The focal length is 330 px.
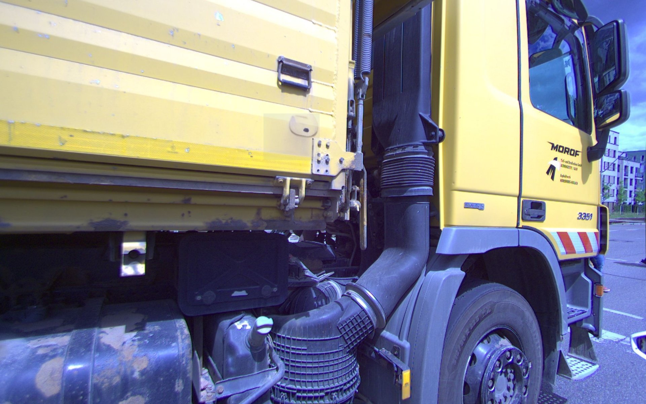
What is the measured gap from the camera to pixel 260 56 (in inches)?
43.1

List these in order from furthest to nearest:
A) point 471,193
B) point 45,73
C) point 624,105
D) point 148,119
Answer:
point 624,105, point 471,193, point 148,119, point 45,73

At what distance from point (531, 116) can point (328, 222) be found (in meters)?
1.58

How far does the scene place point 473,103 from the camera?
5.25 feet

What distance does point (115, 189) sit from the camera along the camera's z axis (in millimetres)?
1097

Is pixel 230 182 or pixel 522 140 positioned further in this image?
pixel 522 140

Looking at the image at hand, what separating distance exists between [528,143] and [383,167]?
94cm

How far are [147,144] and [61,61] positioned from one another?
1.12 ft

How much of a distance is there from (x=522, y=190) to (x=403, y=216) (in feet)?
2.53

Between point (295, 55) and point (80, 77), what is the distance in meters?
0.72

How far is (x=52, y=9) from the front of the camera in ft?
3.37

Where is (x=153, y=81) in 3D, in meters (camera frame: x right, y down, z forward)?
(-0.64, -0.44, 1.23)

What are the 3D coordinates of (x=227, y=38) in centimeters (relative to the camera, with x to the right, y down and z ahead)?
(-31, -50, 105)

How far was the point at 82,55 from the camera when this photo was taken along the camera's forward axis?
1.08 metres

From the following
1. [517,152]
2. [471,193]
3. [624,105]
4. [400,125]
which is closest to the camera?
[471,193]

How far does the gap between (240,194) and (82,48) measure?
671 millimetres

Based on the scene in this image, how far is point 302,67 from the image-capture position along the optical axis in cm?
115

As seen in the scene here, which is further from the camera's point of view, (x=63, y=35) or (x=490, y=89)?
(x=490, y=89)

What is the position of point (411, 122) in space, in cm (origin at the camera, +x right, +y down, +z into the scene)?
(42, -39, 164)

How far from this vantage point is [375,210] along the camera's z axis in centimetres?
189

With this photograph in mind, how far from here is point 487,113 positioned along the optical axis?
69.8 inches

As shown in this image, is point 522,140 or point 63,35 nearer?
point 63,35

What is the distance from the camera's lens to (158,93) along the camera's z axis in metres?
1.25
